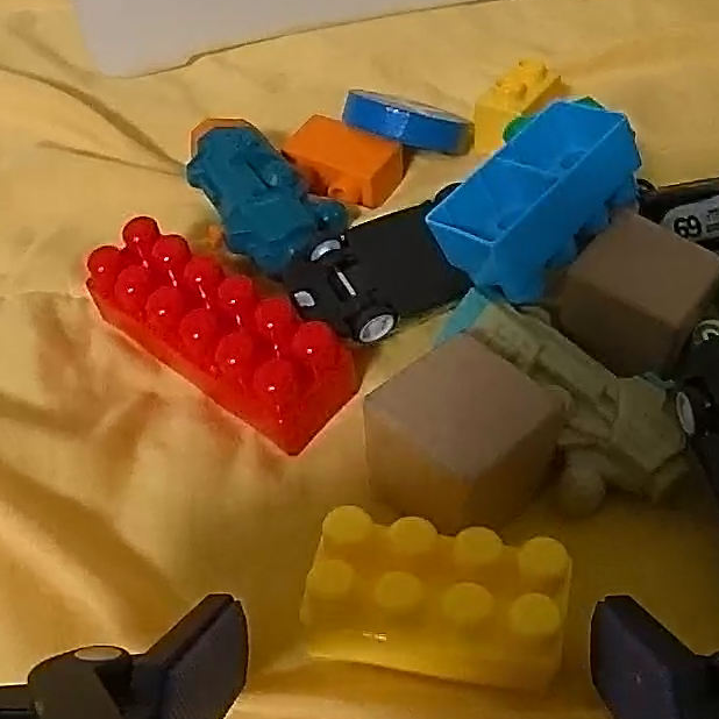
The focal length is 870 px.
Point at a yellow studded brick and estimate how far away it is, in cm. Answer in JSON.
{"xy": [436, 611], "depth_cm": 15.2}
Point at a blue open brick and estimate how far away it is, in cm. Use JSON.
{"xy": [535, 198], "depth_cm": 19.1}
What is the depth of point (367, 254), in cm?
21.2
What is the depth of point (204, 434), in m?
0.196
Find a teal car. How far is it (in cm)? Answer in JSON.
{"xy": [262, 198], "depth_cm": 22.3}
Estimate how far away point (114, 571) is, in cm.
16.4
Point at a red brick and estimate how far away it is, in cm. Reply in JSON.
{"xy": [221, 332], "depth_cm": 19.4}
